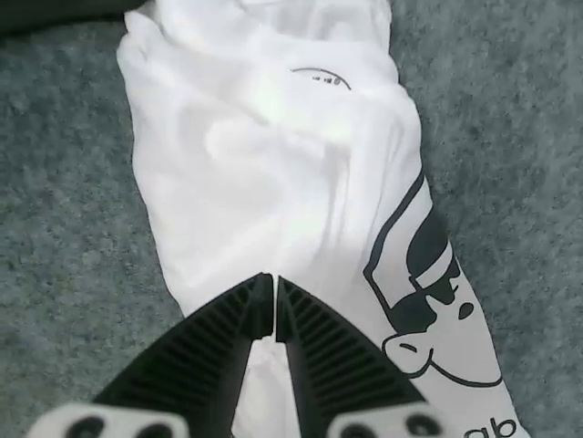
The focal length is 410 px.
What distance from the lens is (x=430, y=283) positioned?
184 millimetres

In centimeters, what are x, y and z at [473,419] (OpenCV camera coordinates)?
(9.2, 10.7, 22.1)

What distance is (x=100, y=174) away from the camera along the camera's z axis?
0.563ft

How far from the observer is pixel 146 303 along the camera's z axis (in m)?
0.19

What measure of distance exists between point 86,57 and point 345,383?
152mm

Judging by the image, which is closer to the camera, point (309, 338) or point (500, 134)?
point (309, 338)

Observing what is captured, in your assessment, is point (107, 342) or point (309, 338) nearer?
point (309, 338)

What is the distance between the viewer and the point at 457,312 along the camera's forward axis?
197 mm

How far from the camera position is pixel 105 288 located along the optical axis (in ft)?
0.61

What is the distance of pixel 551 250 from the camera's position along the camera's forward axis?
21.2 centimetres

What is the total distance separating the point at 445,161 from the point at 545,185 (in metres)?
0.05

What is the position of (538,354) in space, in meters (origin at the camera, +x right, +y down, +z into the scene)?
(0.133, 0.075, 0.230)

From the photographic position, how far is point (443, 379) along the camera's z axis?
211 millimetres

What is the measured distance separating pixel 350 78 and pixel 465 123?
70mm

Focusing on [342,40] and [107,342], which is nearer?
[342,40]

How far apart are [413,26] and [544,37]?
0.200 feet

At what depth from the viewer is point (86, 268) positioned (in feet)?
0.60

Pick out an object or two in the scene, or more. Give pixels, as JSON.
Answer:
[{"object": "white shirt", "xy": [274, 155]}]
